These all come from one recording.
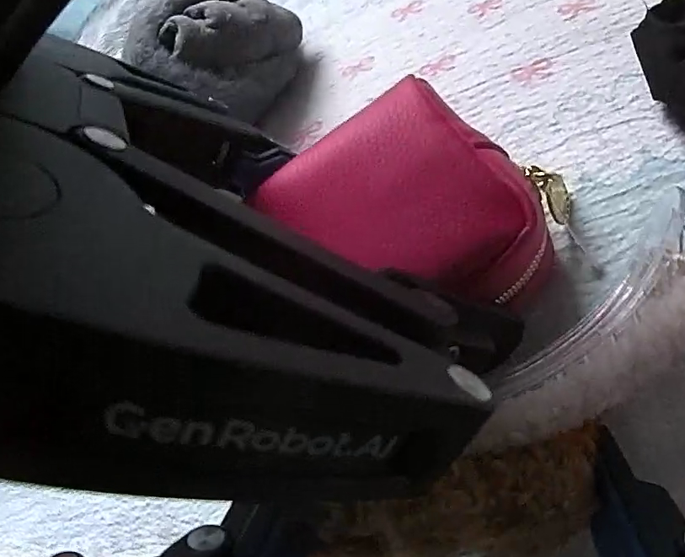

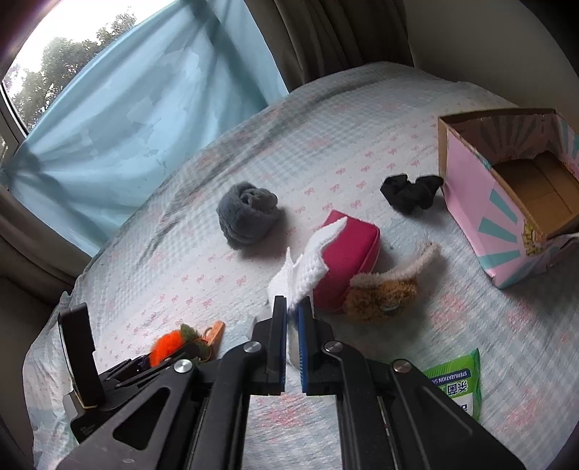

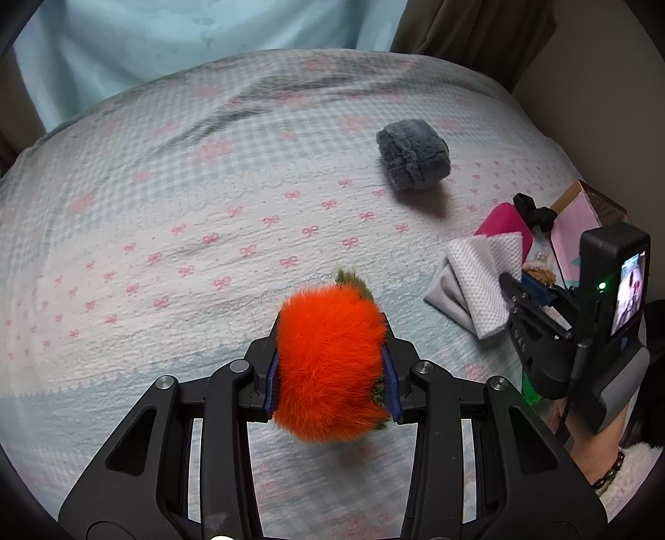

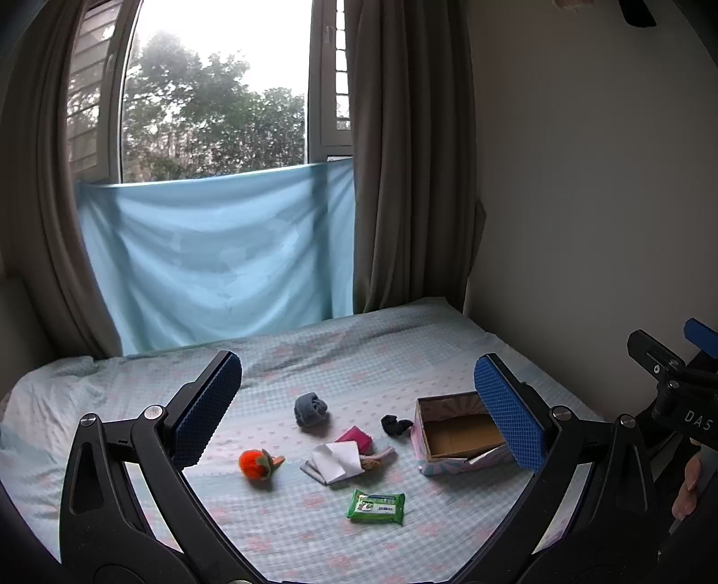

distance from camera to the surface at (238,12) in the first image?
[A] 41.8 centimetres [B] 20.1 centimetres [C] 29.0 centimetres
[B] 20.1 centimetres
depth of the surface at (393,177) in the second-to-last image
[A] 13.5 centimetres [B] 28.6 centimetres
[B] 28.6 centimetres
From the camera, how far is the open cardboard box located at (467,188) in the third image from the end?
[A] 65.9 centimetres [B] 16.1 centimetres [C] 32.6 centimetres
[B] 16.1 centimetres
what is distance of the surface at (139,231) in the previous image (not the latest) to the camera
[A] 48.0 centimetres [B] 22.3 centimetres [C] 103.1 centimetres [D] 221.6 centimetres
[B] 22.3 centimetres
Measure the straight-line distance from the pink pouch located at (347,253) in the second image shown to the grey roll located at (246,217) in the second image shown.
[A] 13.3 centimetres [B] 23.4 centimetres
[A] 13.3 centimetres
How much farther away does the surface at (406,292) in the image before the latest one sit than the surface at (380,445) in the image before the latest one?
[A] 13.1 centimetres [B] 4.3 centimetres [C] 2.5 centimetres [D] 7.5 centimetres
[D] 7.5 centimetres
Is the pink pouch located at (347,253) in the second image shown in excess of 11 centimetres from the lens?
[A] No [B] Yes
[B] Yes
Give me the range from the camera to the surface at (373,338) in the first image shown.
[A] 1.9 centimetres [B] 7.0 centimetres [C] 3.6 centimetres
[B] 7.0 centimetres
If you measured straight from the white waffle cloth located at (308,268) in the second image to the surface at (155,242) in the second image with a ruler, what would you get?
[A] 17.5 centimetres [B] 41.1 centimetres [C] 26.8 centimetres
[B] 41.1 centimetres
